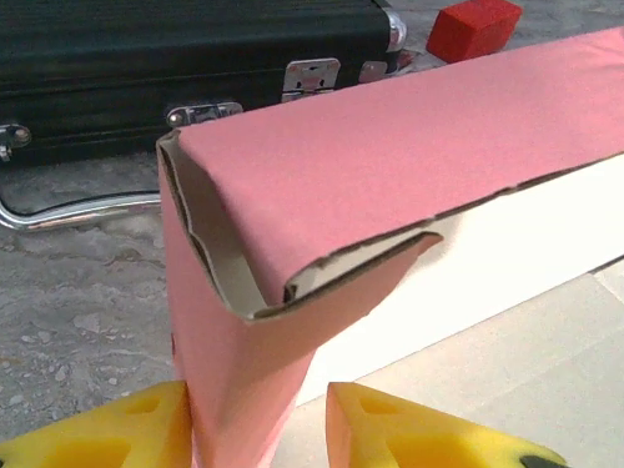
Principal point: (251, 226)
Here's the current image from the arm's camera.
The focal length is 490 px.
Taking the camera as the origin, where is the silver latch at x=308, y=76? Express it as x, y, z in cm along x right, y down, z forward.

[2.6, -7.0, 22.8]

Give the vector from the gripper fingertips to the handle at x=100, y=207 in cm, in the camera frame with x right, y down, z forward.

[-6.6, -4.3, 11.6]

